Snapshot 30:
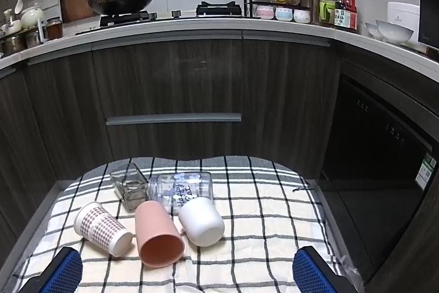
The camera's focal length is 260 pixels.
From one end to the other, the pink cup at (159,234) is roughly 118 mm.
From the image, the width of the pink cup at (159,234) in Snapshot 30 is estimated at 65 mm.
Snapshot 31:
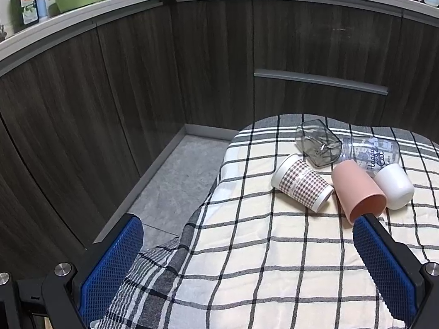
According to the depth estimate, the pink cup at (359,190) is 369 mm from the camera.
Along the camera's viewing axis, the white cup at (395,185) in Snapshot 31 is 384 mm out.
